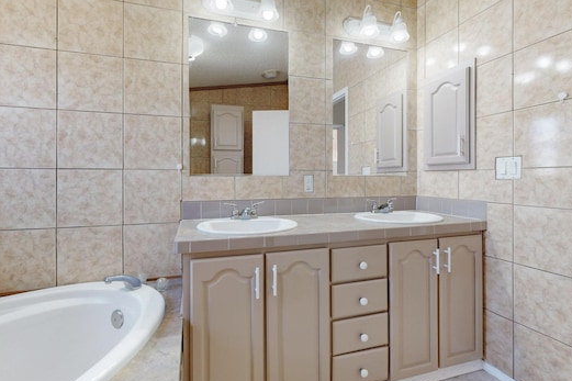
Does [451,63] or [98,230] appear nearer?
[98,230]

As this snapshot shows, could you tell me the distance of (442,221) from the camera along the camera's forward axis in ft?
5.71

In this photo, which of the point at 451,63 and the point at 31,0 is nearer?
the point at 31,0

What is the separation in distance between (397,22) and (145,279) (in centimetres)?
231

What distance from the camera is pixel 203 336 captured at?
122 cm

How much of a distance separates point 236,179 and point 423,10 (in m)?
1.83

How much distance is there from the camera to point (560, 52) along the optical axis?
1.36 m

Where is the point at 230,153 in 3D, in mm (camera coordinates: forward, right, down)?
(1846, -347, -232)

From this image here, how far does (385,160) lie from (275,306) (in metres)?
1.36

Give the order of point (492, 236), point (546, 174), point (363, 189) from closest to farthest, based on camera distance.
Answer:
point (546, 174), point (492, 236), point (363, 189)

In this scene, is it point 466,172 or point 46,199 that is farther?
point 466,172

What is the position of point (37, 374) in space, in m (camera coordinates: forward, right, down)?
(1.30, -1.07, 0.79)

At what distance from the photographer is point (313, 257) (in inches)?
54.2

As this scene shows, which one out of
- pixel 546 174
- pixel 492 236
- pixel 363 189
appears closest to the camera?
pixel 546 174

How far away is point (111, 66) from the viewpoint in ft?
5.27

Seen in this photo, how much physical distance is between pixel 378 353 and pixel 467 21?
77.1 inches

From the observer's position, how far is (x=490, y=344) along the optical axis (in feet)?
5.71

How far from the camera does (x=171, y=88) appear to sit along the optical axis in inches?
67.7

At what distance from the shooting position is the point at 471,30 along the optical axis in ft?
5.87

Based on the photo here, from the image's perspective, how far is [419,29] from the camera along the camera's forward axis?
221cm

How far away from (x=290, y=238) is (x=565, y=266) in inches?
48.3

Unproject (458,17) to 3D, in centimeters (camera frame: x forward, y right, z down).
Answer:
(188, 108, -109)

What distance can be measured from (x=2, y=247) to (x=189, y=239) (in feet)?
3.53
